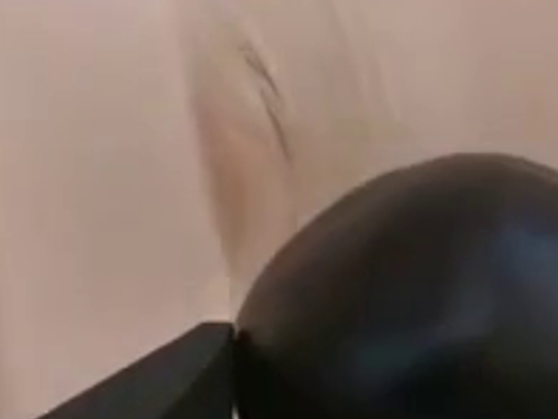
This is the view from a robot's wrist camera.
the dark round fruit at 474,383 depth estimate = 0.088 m.
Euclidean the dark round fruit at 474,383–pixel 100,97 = 0.101 m.
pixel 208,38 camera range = 0.166 m.
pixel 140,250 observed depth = 0.171 m.
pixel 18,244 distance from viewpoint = 0.171 m.
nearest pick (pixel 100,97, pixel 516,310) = Pixel 516,310.
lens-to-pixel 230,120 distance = 0.168 m.
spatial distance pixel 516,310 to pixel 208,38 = 0.094 m.
